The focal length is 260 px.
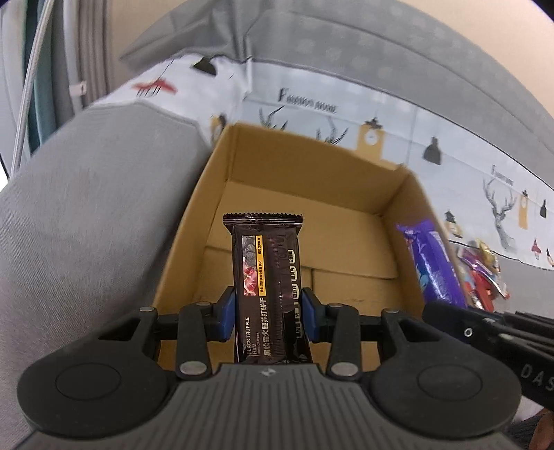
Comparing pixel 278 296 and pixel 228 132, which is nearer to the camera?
pixel 278 296

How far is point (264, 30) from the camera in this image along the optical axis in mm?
422

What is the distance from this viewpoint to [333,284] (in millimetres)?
320

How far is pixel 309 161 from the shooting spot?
361 millimetres

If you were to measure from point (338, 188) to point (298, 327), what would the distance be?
0.975ft

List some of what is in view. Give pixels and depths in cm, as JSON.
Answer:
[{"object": "couch", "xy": [87, 194], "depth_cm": 17.0}, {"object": "empty cardboard box", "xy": [391, 194], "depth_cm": 38.4}]

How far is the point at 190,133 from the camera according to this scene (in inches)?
11.52

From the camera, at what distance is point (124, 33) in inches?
20.93

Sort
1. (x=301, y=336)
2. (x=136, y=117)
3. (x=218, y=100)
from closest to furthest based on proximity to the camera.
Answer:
(x=301, y=336) → (x=136, y=117) → (x=218, y=100)

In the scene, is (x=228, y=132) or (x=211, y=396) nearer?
(x=211, y=396)

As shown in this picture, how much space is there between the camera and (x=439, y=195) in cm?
52.7

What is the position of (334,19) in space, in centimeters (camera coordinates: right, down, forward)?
(13.6, -45.4, 40.0)

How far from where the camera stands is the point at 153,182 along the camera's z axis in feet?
0.72

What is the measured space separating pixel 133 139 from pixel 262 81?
0.35 m

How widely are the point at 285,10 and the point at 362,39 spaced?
7.02 inches

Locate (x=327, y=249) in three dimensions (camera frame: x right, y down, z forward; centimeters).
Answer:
(7.9, 2.5, 35.3)

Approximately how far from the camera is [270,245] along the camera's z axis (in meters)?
0.16

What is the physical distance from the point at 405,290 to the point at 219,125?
36.3 centimetres
